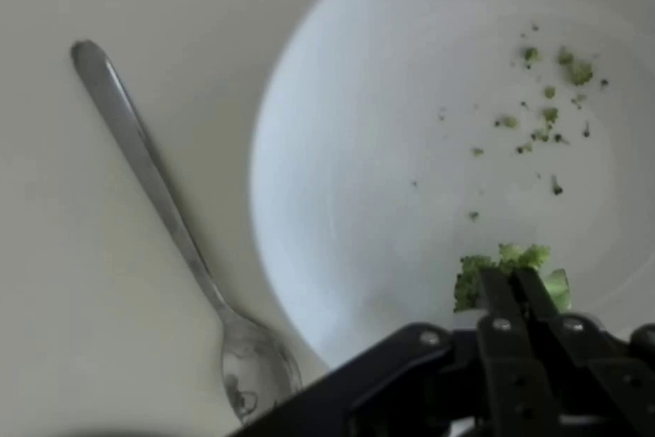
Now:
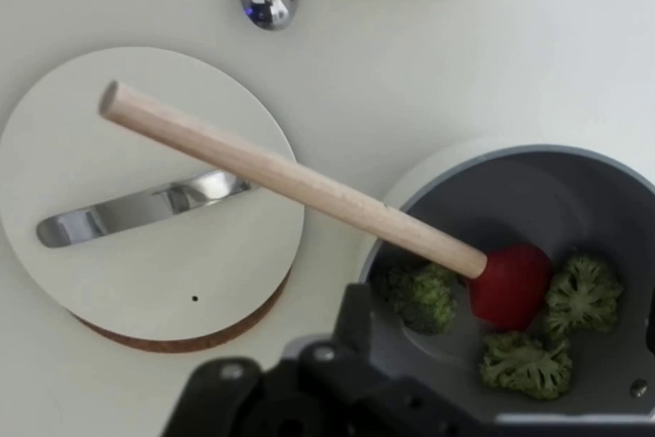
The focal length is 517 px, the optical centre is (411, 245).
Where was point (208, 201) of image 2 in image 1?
out of view
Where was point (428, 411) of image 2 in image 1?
on the gripper
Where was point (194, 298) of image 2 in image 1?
out of view
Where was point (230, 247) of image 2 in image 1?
out of view
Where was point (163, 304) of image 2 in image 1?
out of view
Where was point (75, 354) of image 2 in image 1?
out of view
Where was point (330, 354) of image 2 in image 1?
on the gripper
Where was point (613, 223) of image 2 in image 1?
out of view
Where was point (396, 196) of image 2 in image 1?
out of view
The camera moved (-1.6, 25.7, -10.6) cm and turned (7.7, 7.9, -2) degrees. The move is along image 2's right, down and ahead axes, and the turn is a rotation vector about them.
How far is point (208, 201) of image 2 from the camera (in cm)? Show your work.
Same point in image 1: out of view, so can't triangulate
Depth by eye ≈ 34.8 cm
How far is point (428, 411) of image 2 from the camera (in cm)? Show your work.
Same point in image 1: it moves with the camera, so can't triangulate
Depth by eye ≈ 8.9 cm
